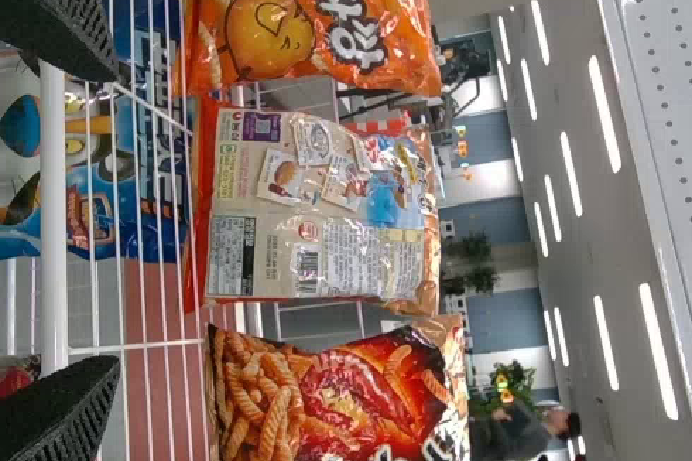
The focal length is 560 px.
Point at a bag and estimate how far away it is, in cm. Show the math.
Position in the image: (343, 434)
Endpoints: (210, 442), (467, 430)
Apparent size = √((467 - 210)² + (442 - 430)²) = 257 px
Actual size ≈ 19.9 cm
Depth = focal length × actual size / apparent size = 560 × 19.9 / 257 = 43.4 cm
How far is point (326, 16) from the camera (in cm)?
47.4
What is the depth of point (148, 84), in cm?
50.5
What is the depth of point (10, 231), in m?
0.478
